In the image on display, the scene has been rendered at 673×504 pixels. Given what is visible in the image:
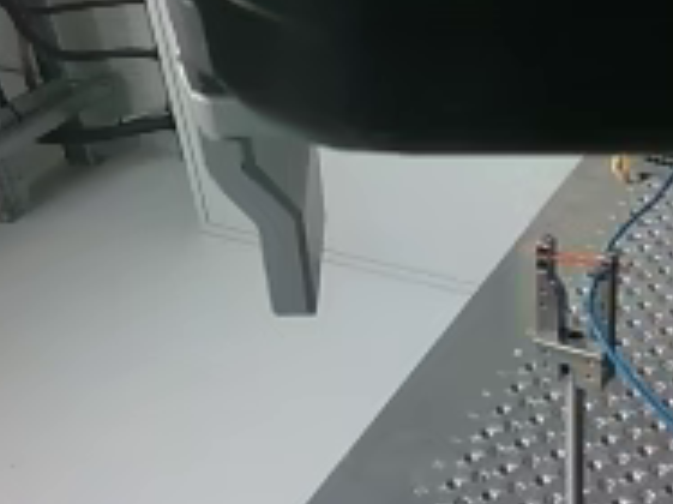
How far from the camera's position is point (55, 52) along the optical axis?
7.301ft

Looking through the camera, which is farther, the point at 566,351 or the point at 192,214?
the point at 192,214

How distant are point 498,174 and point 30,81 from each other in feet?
3.568

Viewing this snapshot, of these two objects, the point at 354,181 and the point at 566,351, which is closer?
the point at 566,351

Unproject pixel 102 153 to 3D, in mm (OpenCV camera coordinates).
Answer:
(-500, -213, 2396)

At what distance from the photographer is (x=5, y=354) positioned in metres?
1.879

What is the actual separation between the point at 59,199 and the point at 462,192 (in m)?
0.956

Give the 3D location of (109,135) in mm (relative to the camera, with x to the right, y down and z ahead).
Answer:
(-466, -242, 2300)

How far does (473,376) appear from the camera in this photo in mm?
621

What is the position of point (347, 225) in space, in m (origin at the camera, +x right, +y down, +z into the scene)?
(0.019, -0.047, 1.892)

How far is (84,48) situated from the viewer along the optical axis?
2261 mm

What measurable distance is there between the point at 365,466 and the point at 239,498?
39.43 inches

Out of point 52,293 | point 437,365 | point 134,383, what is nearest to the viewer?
point 437,365

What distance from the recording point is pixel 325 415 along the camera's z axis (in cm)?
164.0

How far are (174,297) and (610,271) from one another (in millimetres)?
1584

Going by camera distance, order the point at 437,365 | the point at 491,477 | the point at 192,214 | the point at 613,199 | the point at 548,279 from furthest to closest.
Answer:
the point at 192,214 → the point at 613,199 → the point at 437,365 → the point at 491,477 → the point at 548,279

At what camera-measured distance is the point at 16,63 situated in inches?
89.27

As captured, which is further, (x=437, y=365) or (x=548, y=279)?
(x=437, y=365)

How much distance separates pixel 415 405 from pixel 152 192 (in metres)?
1.721

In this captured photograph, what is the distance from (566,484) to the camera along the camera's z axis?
0.491 m

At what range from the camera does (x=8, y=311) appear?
197.8cm

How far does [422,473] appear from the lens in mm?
562

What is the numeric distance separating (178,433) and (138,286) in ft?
1.362
